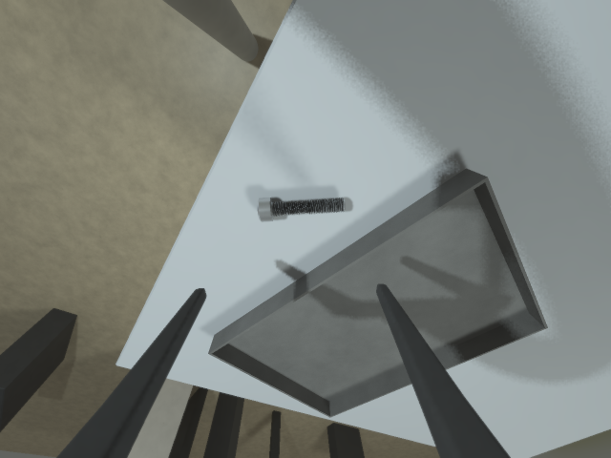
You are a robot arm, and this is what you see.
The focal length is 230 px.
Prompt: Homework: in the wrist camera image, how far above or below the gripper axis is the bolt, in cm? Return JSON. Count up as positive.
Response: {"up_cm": 3.2}

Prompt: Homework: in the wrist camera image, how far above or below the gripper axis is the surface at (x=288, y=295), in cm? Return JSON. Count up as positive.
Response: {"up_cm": -5.9}

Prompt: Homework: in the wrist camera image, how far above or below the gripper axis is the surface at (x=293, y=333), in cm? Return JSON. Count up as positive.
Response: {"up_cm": -13.0}

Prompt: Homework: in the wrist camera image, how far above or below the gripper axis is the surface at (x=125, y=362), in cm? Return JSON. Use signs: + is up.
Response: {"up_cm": -17.5}

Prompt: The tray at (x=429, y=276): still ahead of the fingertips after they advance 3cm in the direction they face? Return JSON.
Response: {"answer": true}

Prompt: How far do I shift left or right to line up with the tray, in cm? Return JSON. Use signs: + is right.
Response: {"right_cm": 13.3}

